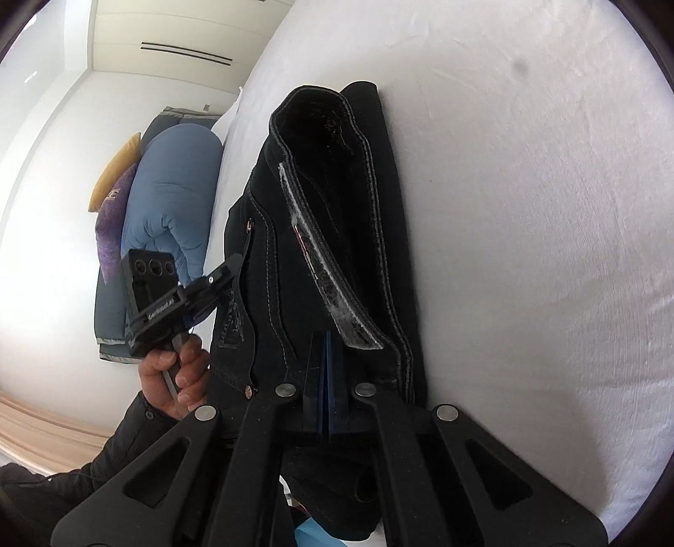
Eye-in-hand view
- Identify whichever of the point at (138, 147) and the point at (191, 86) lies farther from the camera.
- the point at (191, 86)
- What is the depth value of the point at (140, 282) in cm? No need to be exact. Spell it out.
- twenty centimetres
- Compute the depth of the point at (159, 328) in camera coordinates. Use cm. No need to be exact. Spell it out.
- seventeen centimetres
